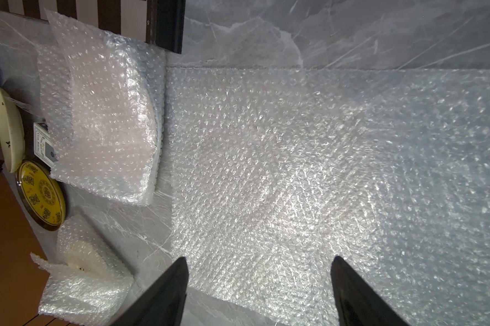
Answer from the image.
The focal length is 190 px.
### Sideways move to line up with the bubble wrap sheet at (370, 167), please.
Just about 11.5 centimetres right.

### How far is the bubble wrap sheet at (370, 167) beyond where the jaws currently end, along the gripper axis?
About 11.0 centimetres along the axis.

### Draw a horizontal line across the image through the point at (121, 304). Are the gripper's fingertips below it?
No.

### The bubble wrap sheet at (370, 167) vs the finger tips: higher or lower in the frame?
The bubble wrap sheet at (370, 167) is higher in the frame.

